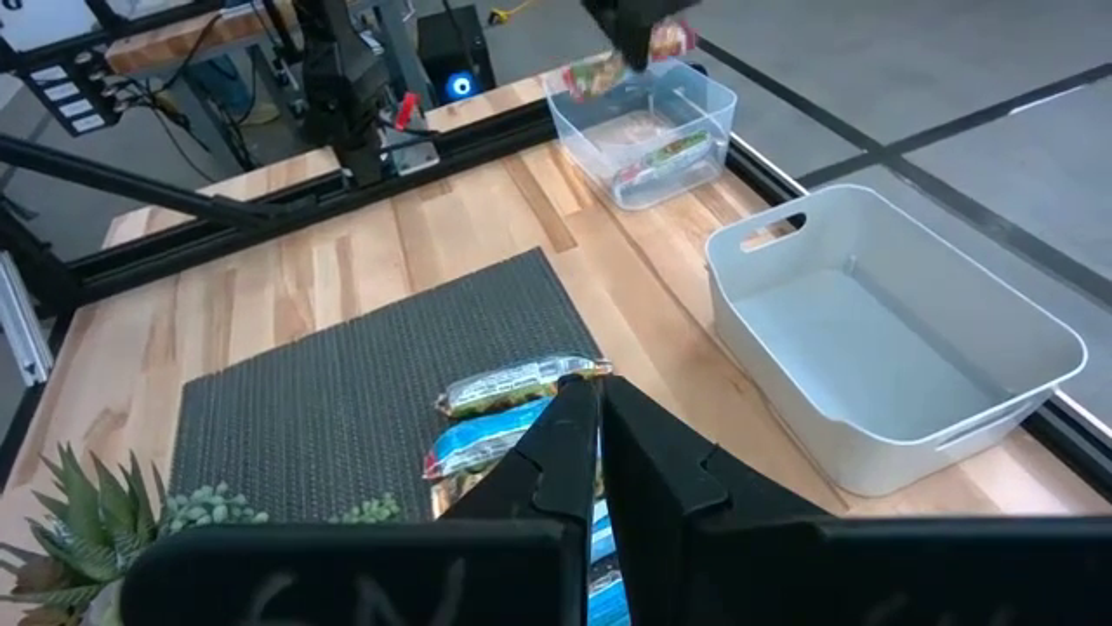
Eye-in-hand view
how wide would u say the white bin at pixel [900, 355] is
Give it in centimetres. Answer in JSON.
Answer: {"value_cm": 20.2}
